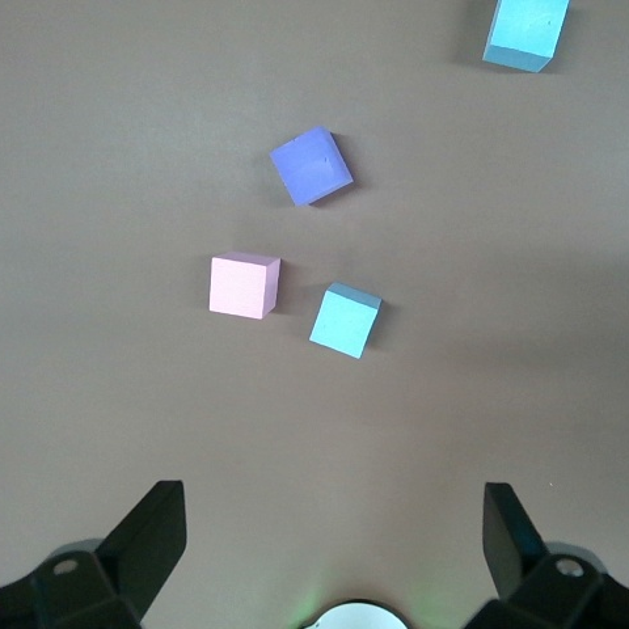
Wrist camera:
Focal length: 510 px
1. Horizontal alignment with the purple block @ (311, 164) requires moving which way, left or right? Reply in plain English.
Left, I think.
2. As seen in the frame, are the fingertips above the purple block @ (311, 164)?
No.
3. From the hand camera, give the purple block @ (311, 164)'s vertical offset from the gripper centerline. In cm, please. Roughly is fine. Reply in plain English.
Should be 19 centimetres up.
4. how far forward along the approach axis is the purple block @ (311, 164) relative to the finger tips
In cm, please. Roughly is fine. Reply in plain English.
Around 37 centimetres forward.
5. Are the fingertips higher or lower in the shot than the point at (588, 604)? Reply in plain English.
In the shot, the fingertips appear higher than the point at (588, 604).
